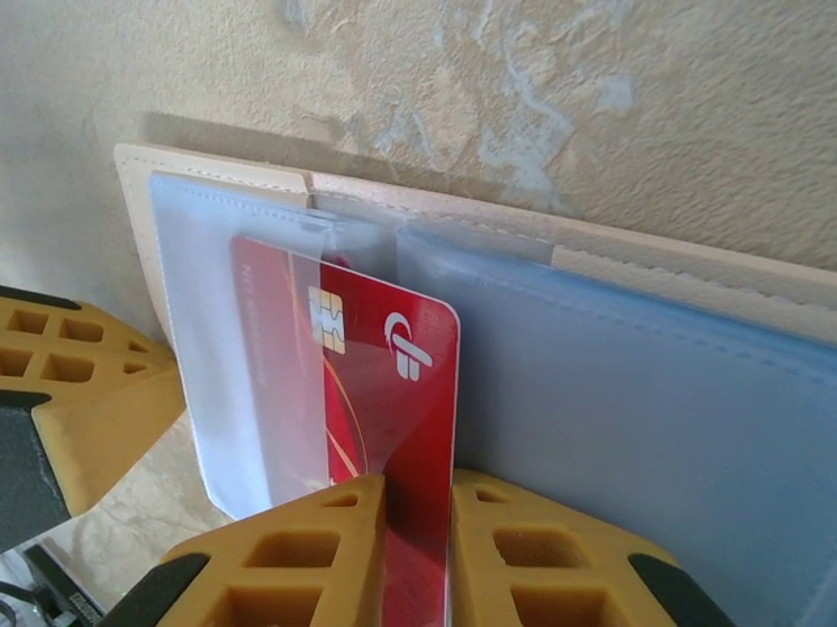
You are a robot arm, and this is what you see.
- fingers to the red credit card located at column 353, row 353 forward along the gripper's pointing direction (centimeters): 0.6
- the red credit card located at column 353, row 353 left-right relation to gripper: left
